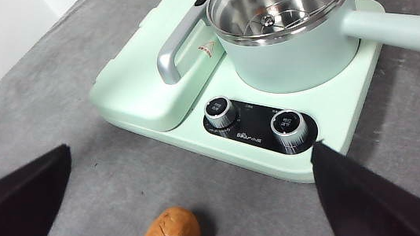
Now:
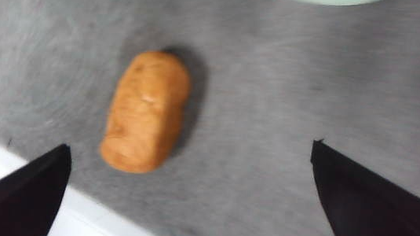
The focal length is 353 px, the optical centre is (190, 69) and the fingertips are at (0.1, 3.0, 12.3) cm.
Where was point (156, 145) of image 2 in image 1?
out of view
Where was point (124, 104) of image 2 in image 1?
out of view
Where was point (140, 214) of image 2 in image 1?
out of view
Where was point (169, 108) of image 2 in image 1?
out of view
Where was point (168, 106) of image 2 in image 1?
out of view
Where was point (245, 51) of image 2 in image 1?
[243, 217]
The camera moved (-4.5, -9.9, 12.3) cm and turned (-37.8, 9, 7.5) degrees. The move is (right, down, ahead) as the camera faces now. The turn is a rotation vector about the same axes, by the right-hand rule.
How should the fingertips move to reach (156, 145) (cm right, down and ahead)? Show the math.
In image 1: out of view, so can't triangulate
Estimated depth ~ 24.8 cm
Right of the camera = (x - centre x) * depth / focal length = (156 - 190) * 24.8 / 353 = -2.4 cm
Down from the camera = (y - centre y) * depth / focal length = (145 - 69) * 24.8 / 353 = 5.3 cm
Offset = (right, down, depth) - fingertips = (-2.4, 5.3, 24.8) - (0.1, 3.0, 12.3) = (-2.5, 2.3, 12.5) cm
Is that point where the fingertips would close? no
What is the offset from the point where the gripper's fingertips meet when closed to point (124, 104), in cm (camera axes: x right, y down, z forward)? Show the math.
In image 1: out of view, so can't triangulate
Estimated depth ~ 25.3 cm
Right of the camera = (x - centre x) * depth / focal length = (124 - 190) * 25.3 / 353 = -4.7 cm
Down from the camera = (y - centre y) * depth / focal length = (104 - 69) * 25.3 / 353 = 2.5 cm
Offset = (right, down, depth) - fingertips = (-4.7, 2.5, 25.3) - (0.1, 3.0, 12.3) = (-4.8, -0.5, 13.0) cm
Is that point where the fingertips would close? no
